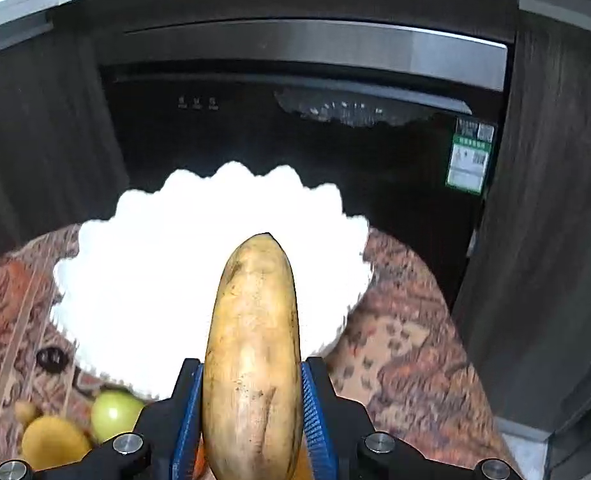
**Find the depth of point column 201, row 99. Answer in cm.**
51.5 cm

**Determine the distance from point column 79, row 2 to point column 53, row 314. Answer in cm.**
51.2 cm

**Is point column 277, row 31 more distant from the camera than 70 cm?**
No

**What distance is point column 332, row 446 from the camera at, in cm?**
7.5 cm

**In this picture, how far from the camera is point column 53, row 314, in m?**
0.270 m

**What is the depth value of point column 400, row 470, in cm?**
6.5 cm

